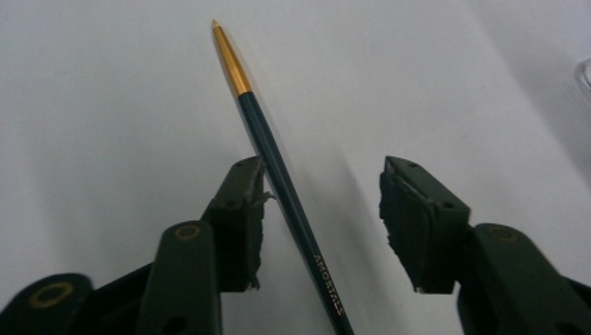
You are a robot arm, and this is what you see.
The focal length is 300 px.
From this vantage point, how far off is pixel (103, 271)?
about 0.120 m
Estimate the camera's range to pixel (269, 257).
about 0.123 m
How far does the pen @ (279, 173) lie from the point of view of this shot?
about 0.126 m
